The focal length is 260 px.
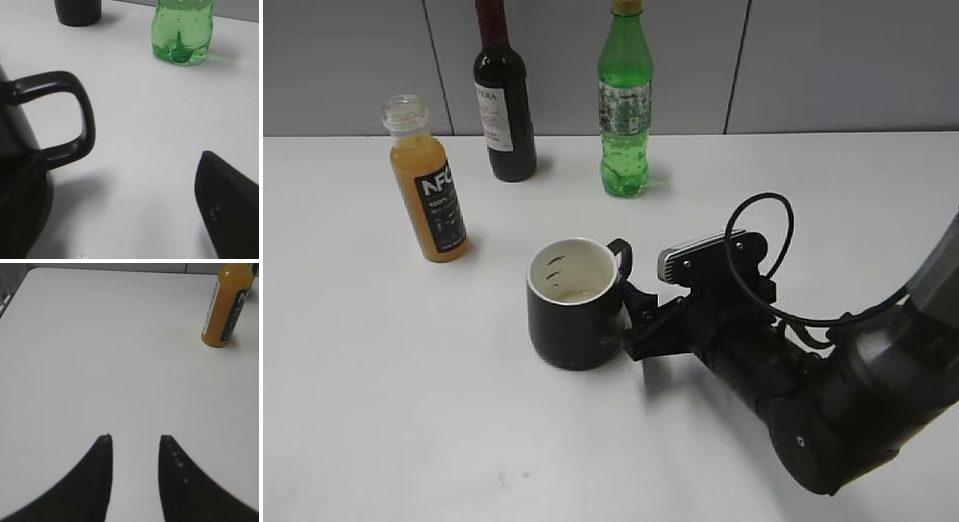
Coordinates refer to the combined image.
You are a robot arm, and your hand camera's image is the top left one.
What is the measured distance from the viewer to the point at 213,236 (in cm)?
10.8

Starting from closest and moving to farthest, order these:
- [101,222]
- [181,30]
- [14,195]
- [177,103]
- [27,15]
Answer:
[14,195] → [101,222] → [177,103] → [181,30] → [27,15]

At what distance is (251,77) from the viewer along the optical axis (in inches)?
9.87

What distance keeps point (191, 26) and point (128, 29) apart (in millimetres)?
108

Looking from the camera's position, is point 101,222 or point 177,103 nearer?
point 101,222

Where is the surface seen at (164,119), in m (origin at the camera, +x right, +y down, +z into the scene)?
(0.028, -0.008, 0.210)

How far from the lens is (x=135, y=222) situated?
0.487ft

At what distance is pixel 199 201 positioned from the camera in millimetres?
120

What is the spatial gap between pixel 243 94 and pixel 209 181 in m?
0.150

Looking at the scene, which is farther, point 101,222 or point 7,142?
point 101,222

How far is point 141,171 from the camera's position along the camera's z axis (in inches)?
6.80

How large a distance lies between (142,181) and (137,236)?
34 mm

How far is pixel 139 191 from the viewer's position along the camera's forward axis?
162 mm

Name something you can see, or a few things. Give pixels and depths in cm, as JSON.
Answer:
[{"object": "dark bottle", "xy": [77, 11], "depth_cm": 32.5}, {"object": "green bottle", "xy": [183, 32], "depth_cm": 24.8}]

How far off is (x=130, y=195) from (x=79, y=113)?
0.288ft

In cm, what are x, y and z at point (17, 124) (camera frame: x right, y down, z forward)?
(-4.6, -0.2, 10.8)

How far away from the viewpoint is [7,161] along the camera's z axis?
0.103m

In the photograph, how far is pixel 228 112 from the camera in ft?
0.707
